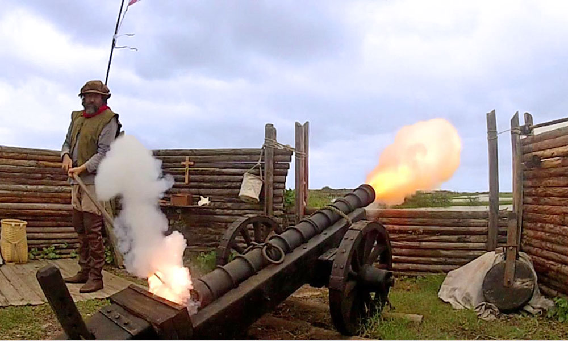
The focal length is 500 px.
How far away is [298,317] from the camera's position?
5.03 m

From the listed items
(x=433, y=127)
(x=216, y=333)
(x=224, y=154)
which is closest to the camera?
(x=216, y=333)

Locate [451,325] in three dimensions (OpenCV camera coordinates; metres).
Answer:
(1.62, 1.50, 4.81)

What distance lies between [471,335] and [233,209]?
412 cm

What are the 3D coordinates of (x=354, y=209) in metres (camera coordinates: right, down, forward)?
(0.75, 0.42, 5.36)

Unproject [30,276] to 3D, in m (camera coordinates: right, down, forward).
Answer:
(-3.25, 1.36, 6.40)

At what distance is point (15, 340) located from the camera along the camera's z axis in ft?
13.6

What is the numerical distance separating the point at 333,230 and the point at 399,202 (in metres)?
1.55

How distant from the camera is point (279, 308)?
206 inches

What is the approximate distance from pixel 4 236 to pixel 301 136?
179 inches

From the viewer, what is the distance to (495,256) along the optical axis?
5.87 meters

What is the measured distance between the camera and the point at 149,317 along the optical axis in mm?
2793

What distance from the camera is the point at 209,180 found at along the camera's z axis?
7871 millimetres

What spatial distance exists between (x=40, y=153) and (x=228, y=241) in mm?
4486

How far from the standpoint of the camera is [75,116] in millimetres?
5793

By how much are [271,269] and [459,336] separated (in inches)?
75.3

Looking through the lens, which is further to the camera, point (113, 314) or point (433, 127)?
point (433, 127)

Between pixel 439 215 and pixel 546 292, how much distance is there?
1.65 metres

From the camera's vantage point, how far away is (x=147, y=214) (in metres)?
3.70

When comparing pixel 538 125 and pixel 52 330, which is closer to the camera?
pixel 52 330

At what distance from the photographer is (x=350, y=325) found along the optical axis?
13.7ft

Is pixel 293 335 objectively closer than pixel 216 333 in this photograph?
No

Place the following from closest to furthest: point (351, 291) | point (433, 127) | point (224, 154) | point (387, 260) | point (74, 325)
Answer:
point (74, 325) → point (351, 291) → point (387, 260) → point (433, 127) → point (224, 154)
